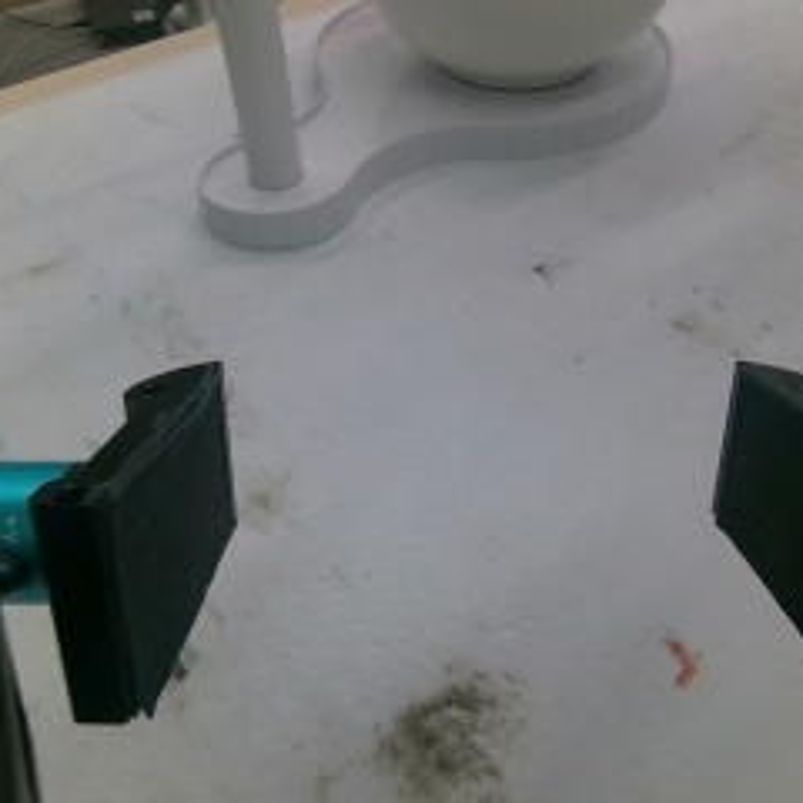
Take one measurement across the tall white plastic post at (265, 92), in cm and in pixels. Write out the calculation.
Real size ≈ 1.9 cm
Edges: (235, 98), (291, 87)
Size in pixels = √((291 - 235)² + (98 - 87)²) = 57 px
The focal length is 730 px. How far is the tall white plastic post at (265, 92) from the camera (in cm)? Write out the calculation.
Depth = focal length · real size / size in pixels = 730 · 1.9 / 57 = 24.3 cm
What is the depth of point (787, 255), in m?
0.254
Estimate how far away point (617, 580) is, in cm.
17.0
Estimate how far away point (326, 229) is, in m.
0.262
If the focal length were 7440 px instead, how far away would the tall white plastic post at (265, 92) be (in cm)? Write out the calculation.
Depth = focal length · real size / size in pixels = 7440 · 1.9 / 57 = 248.0 cm
